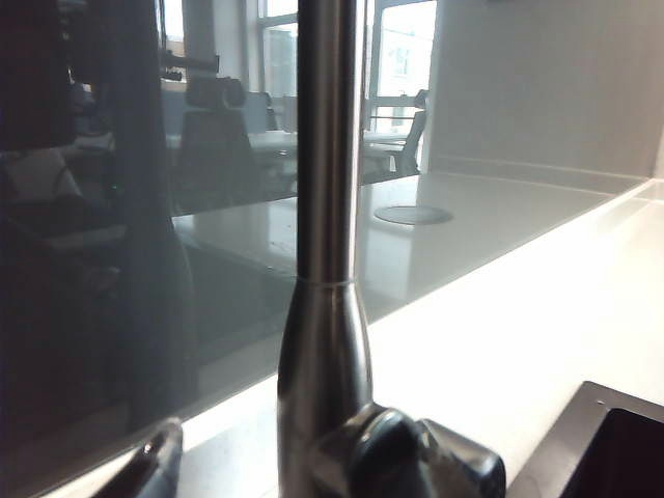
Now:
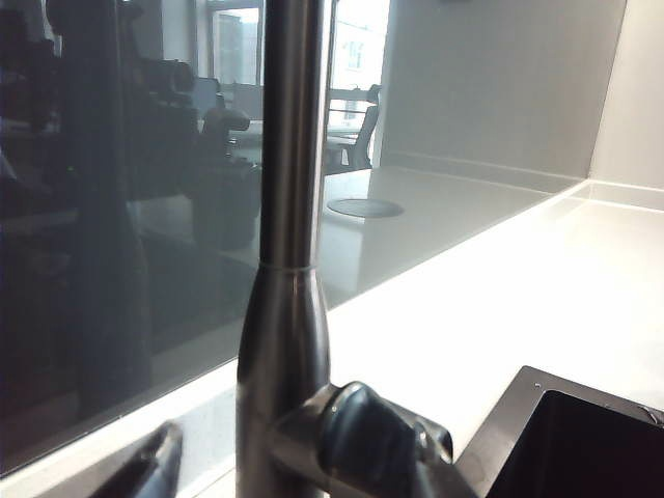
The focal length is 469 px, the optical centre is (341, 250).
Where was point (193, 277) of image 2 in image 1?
[240, 289]
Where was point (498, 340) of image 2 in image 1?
[556, 353]
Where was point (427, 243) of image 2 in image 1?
[479, 250]
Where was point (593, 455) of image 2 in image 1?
[661, 479]
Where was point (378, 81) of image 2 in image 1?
[425, 86]
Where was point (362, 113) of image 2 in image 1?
[410, 119]
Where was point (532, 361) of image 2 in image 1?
[594, 376]
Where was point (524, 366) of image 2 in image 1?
[586, 382]
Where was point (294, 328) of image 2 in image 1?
[338, 345]
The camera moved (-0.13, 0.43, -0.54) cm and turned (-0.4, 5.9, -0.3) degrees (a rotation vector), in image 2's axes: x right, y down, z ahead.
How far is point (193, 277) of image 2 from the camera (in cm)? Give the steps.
In image 1: (240, 289)
Lens distortion: small
Corrected for the turn = (240, 289) rotated by (0.4, -5.9, 0.3) degrees = (188, 286)
Shift in y = 286 - 277 = 9 px, too small to triangulate
Depth ~ 24.9 cm
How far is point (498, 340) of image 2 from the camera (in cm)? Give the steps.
In image 1: (556, 353)
Lens distortion: small
Corrected for the turn = (556, 353) rotated by (0.4, -5.9, 0.3) degrees = (499, 346)
Shift in y = 346 - 340 = 6 px, too small to triangulate
Depth ~ 44.6 cm
